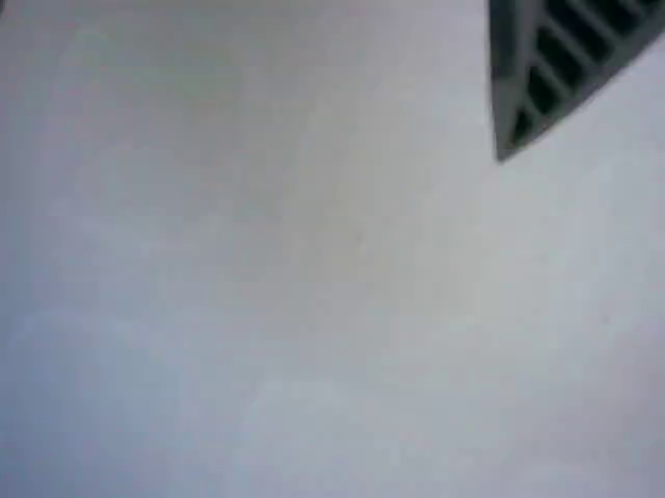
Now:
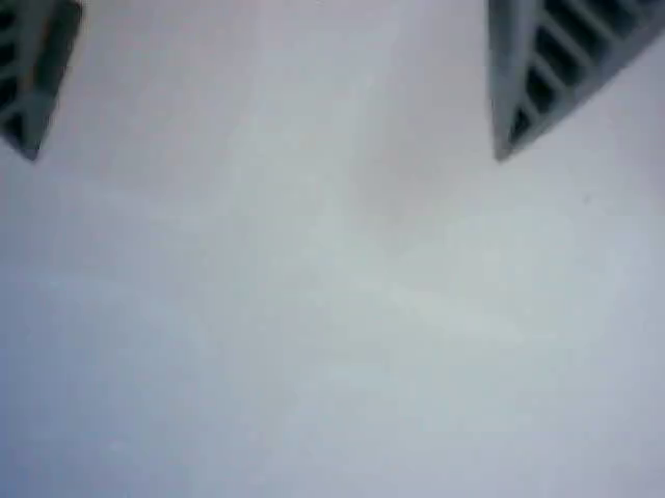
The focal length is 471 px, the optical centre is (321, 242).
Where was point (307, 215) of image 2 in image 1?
[186, 284]
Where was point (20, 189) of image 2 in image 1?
out of view
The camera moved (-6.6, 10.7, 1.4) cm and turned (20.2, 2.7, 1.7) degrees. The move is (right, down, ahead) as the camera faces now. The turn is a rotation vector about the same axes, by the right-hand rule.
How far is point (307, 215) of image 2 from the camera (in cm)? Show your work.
Match in image 1: (186, 284)
Lens distortion: small
With the camera's turn undone = (186, 284) rotated by (-20.2, -2.7, -1.7) degrees = (150, 472)
Shift in y = 472 - 215 = 257 px
Pixels from centre = 472 - 242 = 230 px
Depth = (focal length × move down - pixels from centre × move ahead) / shift = (471 × 10.7 - 230 × 1.4) / 257 = (5039.7 - 322) / 257 = 4717.7 / 257 = 18.4 cm
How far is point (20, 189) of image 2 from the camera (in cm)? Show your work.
Match in image 1: out of view, so can't triangulate
Depth ≈ 16.6 cm
